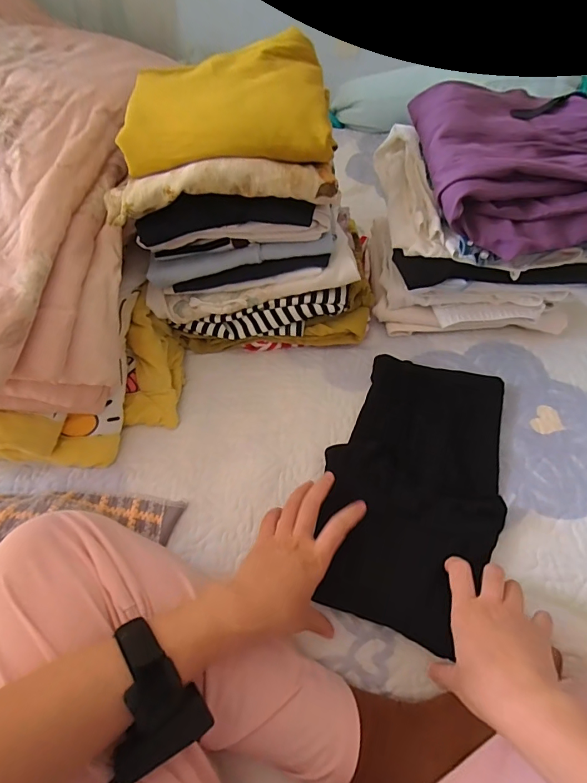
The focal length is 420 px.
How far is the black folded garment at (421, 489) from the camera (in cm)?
47.8
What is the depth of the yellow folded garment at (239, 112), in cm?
46.8
